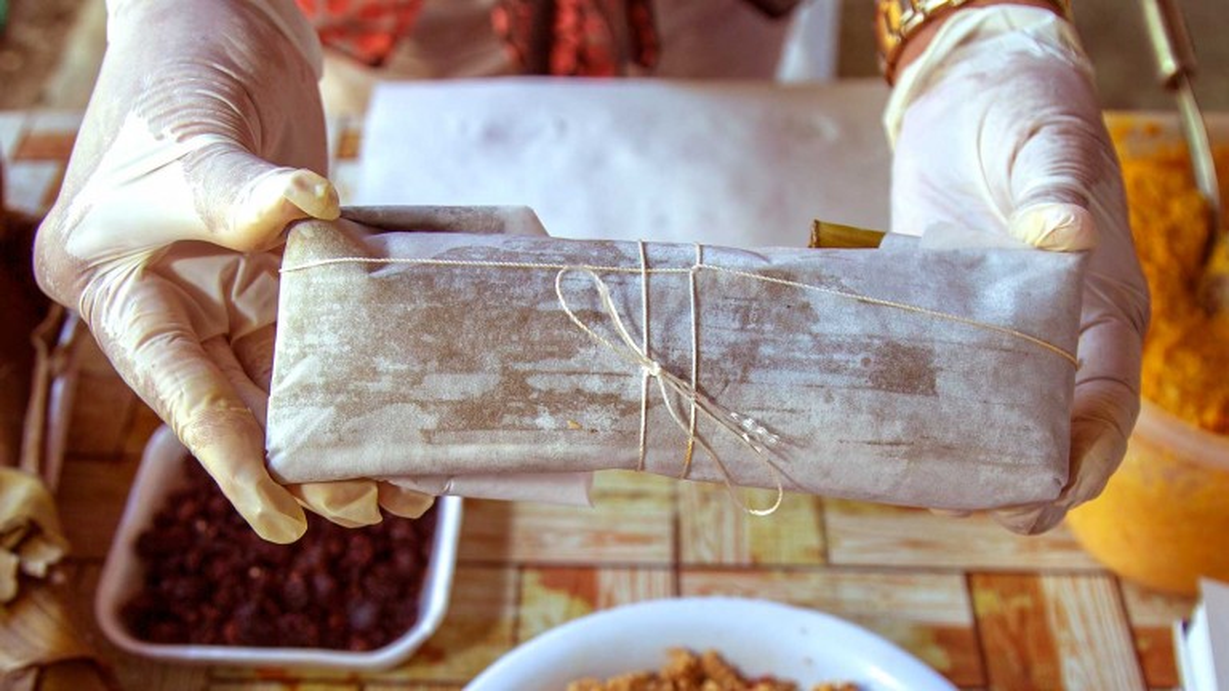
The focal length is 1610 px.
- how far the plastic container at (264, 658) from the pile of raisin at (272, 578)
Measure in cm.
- 4.2 centimeters
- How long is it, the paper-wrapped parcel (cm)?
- 27.3 centimeters
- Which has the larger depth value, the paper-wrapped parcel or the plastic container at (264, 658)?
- the plastic container
